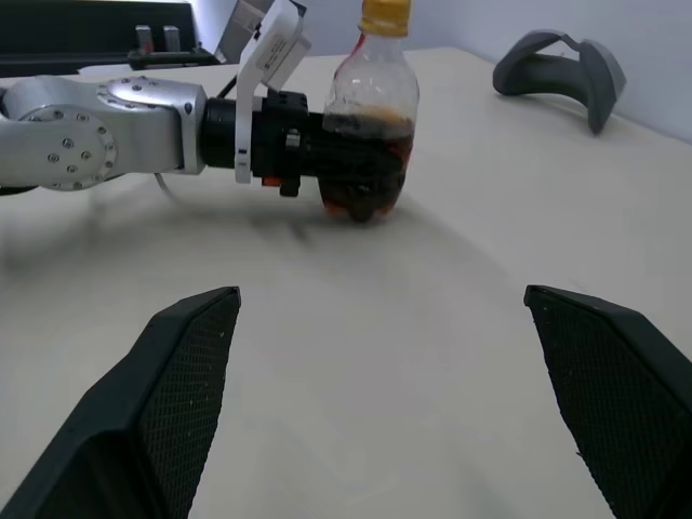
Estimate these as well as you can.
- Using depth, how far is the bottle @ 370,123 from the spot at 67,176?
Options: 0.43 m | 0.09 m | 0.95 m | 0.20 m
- 0.20 m
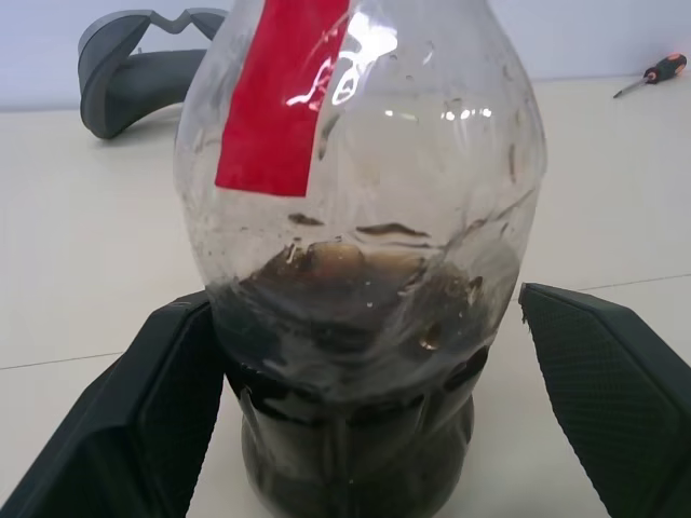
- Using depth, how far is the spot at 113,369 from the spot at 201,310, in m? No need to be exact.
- 0.02 m.
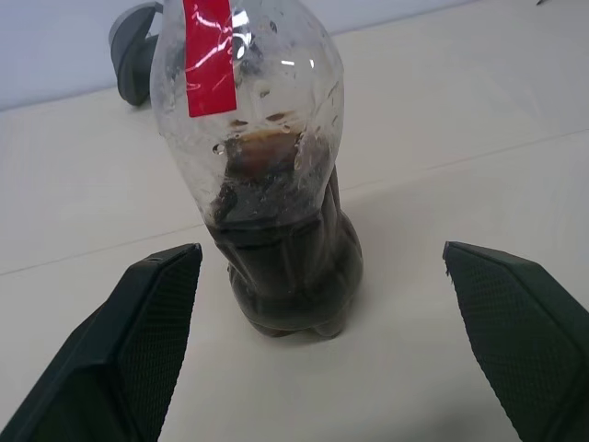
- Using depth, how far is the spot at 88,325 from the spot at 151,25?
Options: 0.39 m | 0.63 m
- 0.39 m
